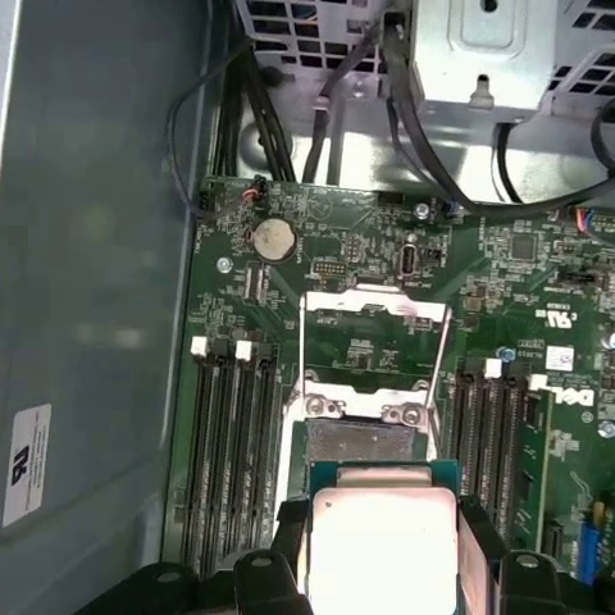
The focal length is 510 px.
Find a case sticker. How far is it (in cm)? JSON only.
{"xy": [24, 465], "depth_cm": 13.6}
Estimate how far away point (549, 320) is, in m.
0.251
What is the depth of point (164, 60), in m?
0.202
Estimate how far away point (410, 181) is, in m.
0.266
